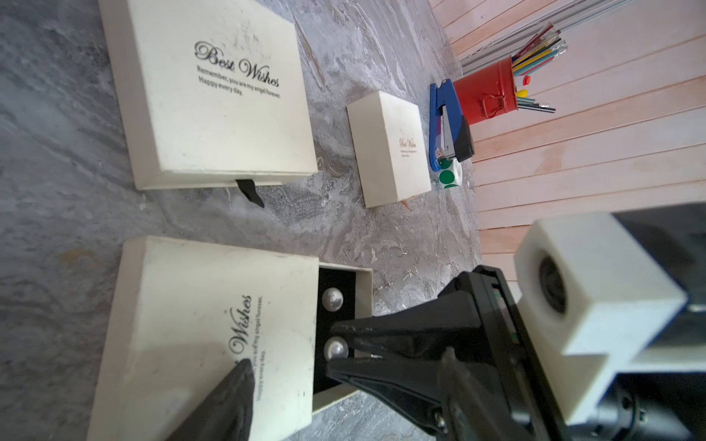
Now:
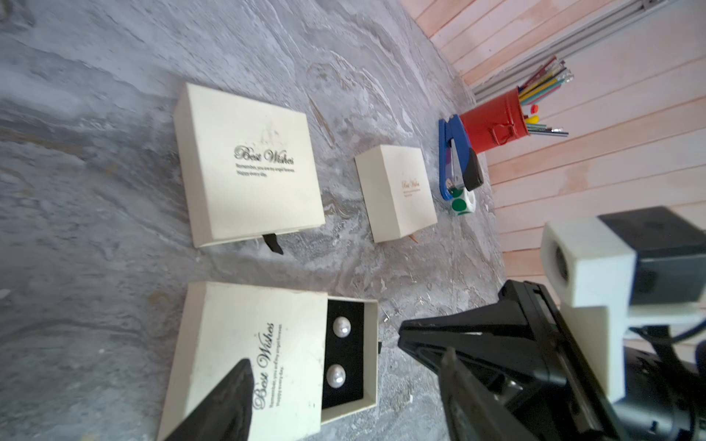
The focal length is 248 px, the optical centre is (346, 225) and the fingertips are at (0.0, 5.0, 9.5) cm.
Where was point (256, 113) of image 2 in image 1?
[228, 3]
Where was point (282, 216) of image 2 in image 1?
[263, 155]
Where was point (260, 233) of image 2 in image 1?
[232, 176]
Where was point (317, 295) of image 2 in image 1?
[306, 260]
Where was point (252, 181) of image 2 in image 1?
[221, 97]
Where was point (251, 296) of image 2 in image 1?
[219, 258]
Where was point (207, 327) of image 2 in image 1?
[153, 299]
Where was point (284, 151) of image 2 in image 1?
[267, 68]
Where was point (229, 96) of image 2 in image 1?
out of view
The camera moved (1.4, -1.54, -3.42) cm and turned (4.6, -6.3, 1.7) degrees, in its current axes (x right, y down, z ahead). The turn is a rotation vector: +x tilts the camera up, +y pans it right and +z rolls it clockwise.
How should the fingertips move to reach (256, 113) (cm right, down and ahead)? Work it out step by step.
Match in image 1: (228, 3)
Lens distortion: small
Without the rotation = (228, 3) rotated by (-4.6, 6.3, -1.7) degrees = (261, 48)
Shift in y = 48 − 113 = -65 px
Pixels from centre = 48 − 225 = -177 px
Depth = (focal length × move down − pixels from centre × move ahead) / shift = (248 × (-1.54) − (-177) × (-3.42)) / (-65) = (-381.92 − 605.34) / (-65) = -987.26 / (-65) = 15.2 cm
Right of the camera ≈ -5.5 cm
Down from the camera ≈ -6.5 cm
Offset = (right, down, depth) − fingertips = (-5.5, -6.5, 15.2) − (0.0, 5.0, 9.5) = (-5.5, -11.5, 5.7) cm
Is that point where the fingertips would close? no
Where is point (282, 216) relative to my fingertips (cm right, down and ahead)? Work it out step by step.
Match in image 1: (263, 155)
Lens distortion: small
Without the rotation = (263, 155) rotated by (-4.6, 6.3, -1.7) degrees = (292, 180)
Shift in y = 180 − 216 = -36 px
Pixels from centre = 180 − 225 = -45 px
Depth = (focal length × move down − pixels from centre × move ahead) / shift = (248 × (-1.54) − (-45) × (-3.42)) / (-36) = (-381.92 − 153.9) / (-36) = -535.82 / (-36) = 14.9 cm
Right of the camera = (x − centre x) × depth / focal length = (282 − 346) × 14.9 / 248 = -3.8 cm
Down from the camera = (y − centre y) × depth / focal length = (216 − 225) × 14.9 / 248 = -0.5 cm
Offset = (right, down, depth) − fingertips = (-3.8, -0.5, 14.9) − (0.0, 5.0, 9.5) = (-3.8, -5.5, 5.4) cm
Is that point where the fingertips would close? no
